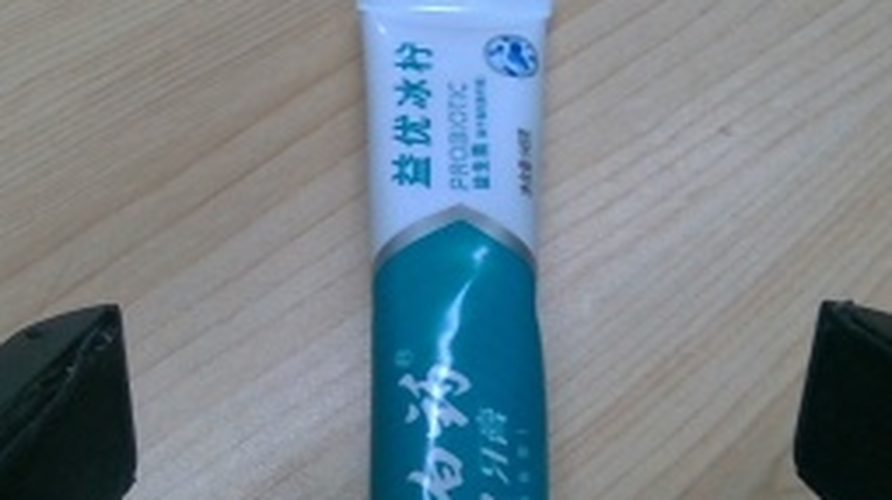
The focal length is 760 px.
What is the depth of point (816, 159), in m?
0.172
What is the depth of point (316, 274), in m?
0.170
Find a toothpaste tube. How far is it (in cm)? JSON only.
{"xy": [456, 40], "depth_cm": 17.3}
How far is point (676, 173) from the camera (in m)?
0.173
